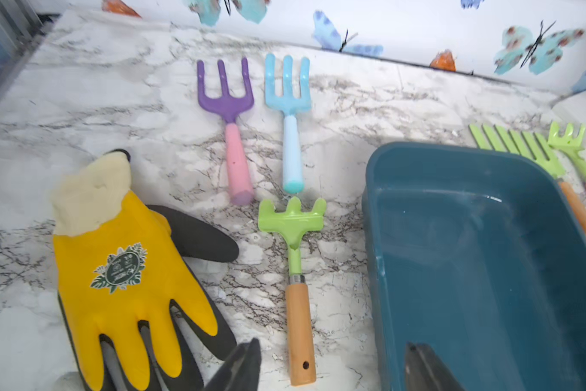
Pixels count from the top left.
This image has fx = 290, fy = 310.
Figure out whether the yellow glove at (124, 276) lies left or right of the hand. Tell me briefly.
Confirmed: left.
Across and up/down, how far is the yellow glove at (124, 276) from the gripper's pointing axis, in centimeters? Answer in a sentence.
It's 17.8 cm left and 8.6 cm down in the gripper's frame.
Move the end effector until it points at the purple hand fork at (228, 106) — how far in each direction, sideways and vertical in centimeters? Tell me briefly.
About 13.7 cm left and 0.9 cm up.
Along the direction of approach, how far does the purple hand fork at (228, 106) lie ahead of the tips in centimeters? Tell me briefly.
Approx. 33.0 cm.
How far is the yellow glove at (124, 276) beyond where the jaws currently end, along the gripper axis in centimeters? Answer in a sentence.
That'd be 12.9 cm.
